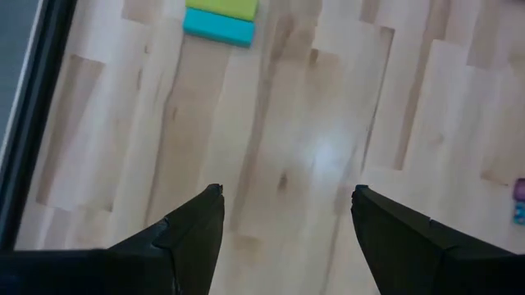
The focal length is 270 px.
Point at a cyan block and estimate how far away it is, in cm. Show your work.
Location: (216, 27)
Opposite edges: (185, 19), (253, 35)
Size in the image = √((253 − 185)² + (35 − 19)²) = 70 px
Real size ≈ 7.6 cm
Distance = focal length × real size ÷ size in the image = 270 × 7.6 ÷ 70 = 29.3 cm
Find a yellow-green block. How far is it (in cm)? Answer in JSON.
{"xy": [244, 12], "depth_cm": 28.6}
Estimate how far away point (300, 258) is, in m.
0.297
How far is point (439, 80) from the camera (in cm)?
29.9
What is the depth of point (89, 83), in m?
0.299
